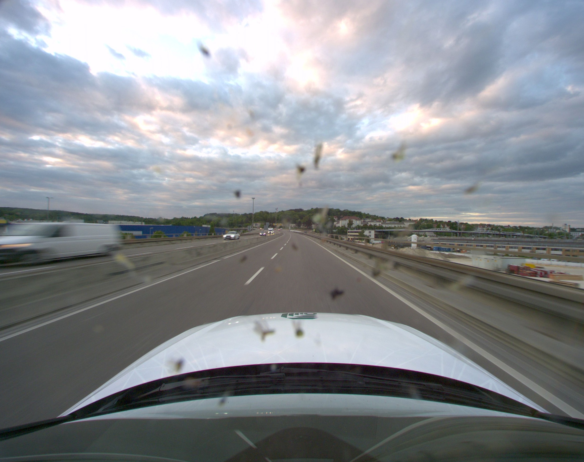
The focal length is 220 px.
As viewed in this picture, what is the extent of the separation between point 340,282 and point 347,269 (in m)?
2.22

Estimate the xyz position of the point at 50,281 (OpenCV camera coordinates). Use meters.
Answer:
(-5.51, 1.15, 4.91)

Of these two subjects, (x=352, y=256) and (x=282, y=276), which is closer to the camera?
(x=282, y=276)

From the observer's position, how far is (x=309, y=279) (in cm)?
668

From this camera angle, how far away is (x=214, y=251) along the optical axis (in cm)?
1432

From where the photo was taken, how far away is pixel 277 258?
1226 centimetres

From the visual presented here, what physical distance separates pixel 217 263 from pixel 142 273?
3477 mm

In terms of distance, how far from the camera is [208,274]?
799 centimetres

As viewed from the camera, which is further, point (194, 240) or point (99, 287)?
point (194, 240)

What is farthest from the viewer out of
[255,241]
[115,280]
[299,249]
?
[255,241]

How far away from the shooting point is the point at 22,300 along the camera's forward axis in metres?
4.37

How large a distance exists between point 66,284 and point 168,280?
2241 millimetres

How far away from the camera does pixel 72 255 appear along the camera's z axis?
10.8m

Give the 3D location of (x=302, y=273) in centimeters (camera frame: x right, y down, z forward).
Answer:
(24, 153, 771)

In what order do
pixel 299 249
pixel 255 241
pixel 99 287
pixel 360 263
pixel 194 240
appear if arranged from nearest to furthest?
pixel 99 287 → pixel 360 263 → pixel 299 249 → pixel 255 241 → pixel 194 240

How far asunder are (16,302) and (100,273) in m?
1.88

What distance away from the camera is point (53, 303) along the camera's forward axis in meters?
4.56

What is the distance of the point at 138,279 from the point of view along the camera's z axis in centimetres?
679

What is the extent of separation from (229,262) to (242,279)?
13.9 ft

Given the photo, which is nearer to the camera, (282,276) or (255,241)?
(282,276)

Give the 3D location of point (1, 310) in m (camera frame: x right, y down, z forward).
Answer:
(-5.43, 1.48, 4.02)

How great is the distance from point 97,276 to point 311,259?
8.49m

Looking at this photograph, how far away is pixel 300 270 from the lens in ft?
27.2
